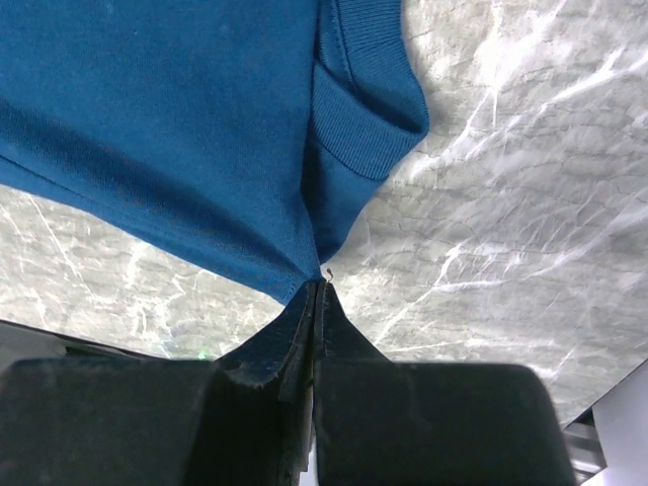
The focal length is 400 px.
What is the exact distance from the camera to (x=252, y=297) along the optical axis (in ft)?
0.712

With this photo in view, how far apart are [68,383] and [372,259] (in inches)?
6.06

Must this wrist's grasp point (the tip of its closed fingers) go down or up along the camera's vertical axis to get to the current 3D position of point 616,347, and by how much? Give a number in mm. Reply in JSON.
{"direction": "down", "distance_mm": 33}

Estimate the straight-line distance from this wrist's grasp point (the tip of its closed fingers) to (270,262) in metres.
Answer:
0.044

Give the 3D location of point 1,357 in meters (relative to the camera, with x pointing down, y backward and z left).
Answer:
(0.101, -0.340, 0.286)

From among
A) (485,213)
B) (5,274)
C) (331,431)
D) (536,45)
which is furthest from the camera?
(5,274)

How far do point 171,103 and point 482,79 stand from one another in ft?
0.355

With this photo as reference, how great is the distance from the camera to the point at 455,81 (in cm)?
12.3

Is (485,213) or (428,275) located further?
(428,275)

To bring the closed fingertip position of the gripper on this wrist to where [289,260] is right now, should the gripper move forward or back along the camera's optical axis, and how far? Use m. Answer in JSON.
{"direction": "forward", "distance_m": 0.034}

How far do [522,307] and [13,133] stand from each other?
23.5 cm

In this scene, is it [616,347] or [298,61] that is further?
[616,347]

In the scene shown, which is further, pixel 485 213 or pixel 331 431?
pixel 485 213

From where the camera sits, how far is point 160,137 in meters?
0.157

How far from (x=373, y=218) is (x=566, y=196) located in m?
0.071

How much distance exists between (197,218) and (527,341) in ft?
0.559

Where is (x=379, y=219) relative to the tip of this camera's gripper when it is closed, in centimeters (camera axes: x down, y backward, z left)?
(-2.7, -1.6, -2.5)

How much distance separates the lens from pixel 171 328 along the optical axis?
0.843 feet

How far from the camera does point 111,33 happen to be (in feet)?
0.436

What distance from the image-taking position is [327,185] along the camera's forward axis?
0.155 metres

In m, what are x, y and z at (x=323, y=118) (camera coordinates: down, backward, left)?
(-0.042, -0.138, 0.003)

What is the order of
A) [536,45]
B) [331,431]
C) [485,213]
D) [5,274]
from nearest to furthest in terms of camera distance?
[331,431] < [536,45] < [485,213] < [5,274]

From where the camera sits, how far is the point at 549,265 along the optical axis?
0.164m

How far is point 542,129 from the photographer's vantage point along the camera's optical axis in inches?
5.03

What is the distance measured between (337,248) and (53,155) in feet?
0.424

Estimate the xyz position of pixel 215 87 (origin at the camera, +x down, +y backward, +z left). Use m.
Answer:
(-0.054, -0.139, 0.041)

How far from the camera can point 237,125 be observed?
146mm
